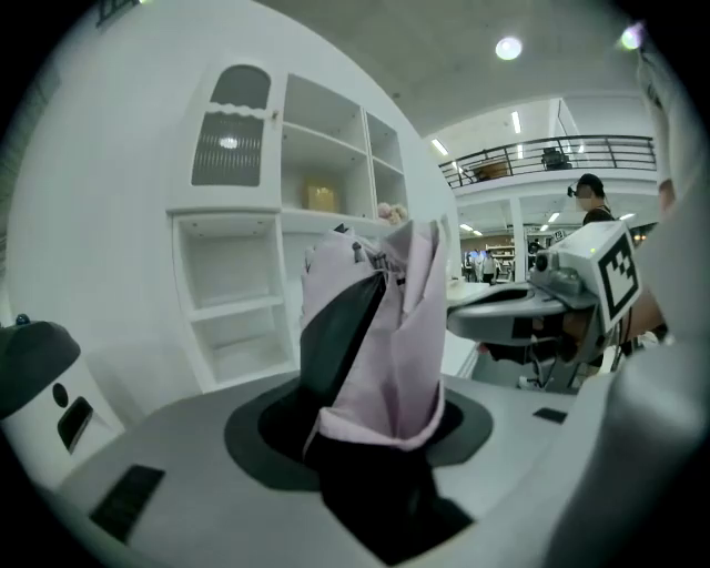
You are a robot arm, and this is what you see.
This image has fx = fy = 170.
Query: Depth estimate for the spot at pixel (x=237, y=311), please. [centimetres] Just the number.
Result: 37.4
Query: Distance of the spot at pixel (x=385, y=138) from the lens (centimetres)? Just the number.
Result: 81.3
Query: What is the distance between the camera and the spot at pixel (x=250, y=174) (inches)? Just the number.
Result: 13.8
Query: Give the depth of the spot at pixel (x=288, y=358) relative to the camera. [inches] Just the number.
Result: 21.8
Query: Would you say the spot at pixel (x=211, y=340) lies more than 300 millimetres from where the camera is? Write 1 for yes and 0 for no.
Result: 1
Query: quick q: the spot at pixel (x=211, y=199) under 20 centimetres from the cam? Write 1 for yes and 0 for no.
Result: 0
